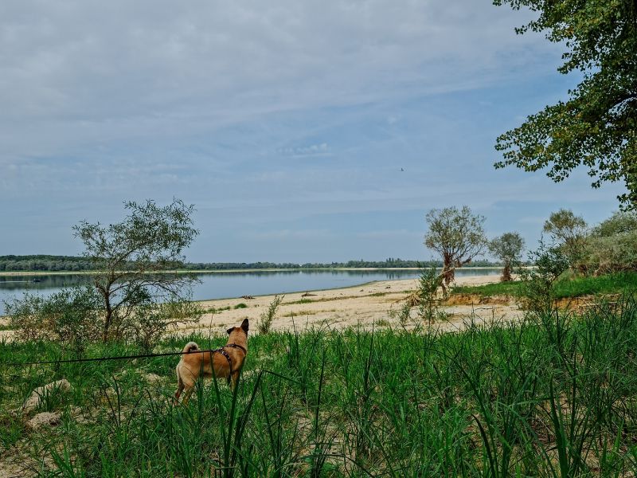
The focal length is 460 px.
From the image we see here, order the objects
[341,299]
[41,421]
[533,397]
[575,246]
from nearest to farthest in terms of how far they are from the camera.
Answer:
1. [533,397]
2. [41,421]
3. [575,246]
4. [341,299]

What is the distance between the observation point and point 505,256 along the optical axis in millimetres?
63290

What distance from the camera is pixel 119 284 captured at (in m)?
13.1

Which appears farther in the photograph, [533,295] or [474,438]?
[533,295]

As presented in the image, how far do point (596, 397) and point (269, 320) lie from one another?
10582 mm

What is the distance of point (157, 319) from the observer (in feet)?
41.1

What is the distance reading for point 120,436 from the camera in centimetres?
334

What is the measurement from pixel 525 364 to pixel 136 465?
3.18m

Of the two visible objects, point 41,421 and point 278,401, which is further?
point 41,421

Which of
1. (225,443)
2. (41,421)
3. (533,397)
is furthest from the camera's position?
(41,421)

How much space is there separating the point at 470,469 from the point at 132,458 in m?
2.33

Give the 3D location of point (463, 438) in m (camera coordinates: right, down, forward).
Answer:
(0.83, 1.14, 2.63)

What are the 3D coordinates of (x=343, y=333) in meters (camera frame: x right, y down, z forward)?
(0.51, 1.93, 9.44)

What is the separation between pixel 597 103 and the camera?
15205 mm

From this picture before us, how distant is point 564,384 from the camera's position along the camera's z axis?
3858mm

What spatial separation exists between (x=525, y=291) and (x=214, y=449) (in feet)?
40.2

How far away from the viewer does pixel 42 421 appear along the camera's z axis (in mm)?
4712

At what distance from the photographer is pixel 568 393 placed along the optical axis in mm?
3534

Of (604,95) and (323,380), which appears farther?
(604,95)

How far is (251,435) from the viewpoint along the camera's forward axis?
3.10 meters

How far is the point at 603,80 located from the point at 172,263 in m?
15.3

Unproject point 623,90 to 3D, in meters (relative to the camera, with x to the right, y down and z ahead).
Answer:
(10.08, -4.90, 15.26)

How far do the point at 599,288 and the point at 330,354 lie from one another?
16736 mm
